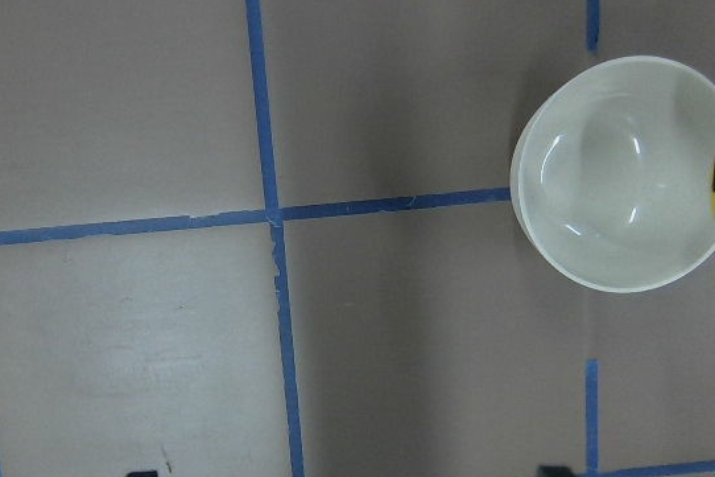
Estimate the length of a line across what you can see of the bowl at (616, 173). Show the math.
Physical span: about 14.8 cm
Edge pixels: (612, 60), (612, 292)
Span in pixels = 292 - 60 = 232 px
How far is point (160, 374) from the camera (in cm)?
47.8
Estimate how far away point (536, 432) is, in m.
0.495
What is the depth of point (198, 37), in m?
0.437
